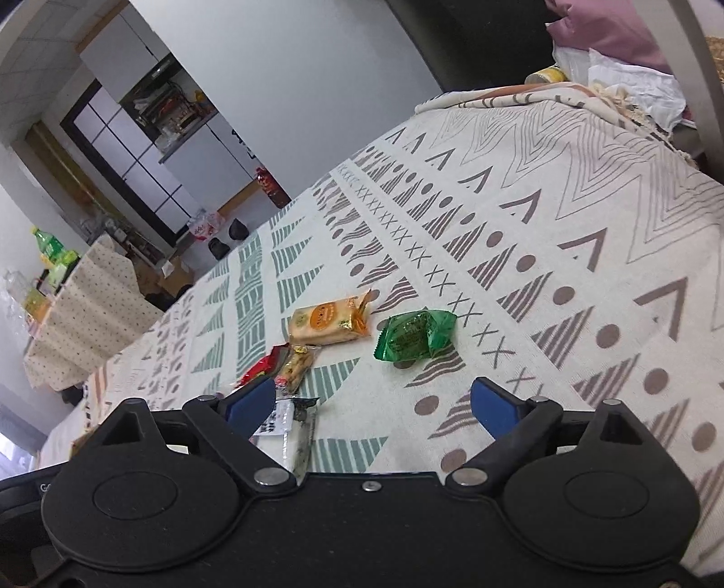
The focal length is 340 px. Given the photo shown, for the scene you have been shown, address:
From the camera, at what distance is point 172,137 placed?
219.7 centimetres

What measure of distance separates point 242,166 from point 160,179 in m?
1.01

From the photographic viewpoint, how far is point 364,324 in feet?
0.96

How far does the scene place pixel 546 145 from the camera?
0.29 meters

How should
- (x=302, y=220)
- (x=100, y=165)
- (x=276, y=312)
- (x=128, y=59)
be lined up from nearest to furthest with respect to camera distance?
(x=276, y=312) → (x=302, y=220) → (x=128, y=59) → (x=100, y=165)

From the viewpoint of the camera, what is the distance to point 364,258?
0.37 meters

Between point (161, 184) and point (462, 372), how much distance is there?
342.0cm

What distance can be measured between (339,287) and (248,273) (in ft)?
0.78

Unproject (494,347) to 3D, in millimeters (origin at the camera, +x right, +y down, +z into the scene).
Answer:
(84, 34, 219)

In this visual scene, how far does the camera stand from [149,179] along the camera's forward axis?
2604 mm

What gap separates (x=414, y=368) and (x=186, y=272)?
6.973 ft

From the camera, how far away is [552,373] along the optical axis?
0.594ft

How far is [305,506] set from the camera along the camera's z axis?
0.161 feet

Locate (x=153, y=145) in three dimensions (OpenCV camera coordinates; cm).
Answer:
(-202.8, -141.0, 241.7)

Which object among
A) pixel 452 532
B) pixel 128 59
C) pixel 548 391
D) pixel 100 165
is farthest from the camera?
pixel 100 165

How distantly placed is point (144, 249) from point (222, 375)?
3.18 meters

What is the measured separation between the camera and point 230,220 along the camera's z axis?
94.20 inches

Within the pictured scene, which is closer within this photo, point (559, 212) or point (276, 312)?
point (559, 212)

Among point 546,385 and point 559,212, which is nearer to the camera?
point 546,385

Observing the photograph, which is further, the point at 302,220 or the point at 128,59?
the point at 128,59

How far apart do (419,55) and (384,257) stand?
56.37 inches

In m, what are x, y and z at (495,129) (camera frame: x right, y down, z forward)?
(0.151, -0.205, 0.357)

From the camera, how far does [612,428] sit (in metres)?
0.07
